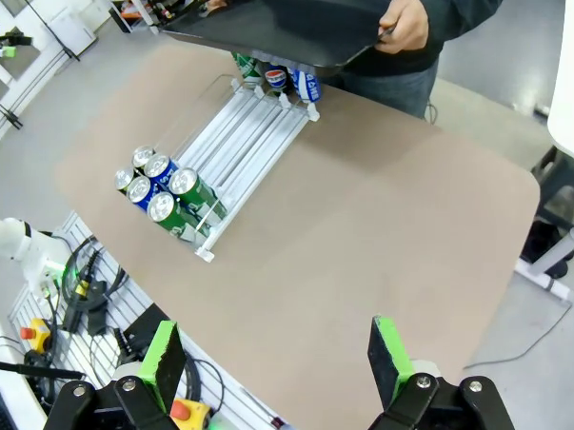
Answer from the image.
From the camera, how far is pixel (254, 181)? Approx. 67.5 centimeters
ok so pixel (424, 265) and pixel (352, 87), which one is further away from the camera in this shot Pixel (352, 87)
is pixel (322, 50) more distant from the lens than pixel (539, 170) No
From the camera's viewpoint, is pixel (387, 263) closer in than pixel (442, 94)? Yes
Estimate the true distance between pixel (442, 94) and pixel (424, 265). Approx. 157.6 centimeters
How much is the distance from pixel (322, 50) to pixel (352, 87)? Approx. 38.9 centimeters
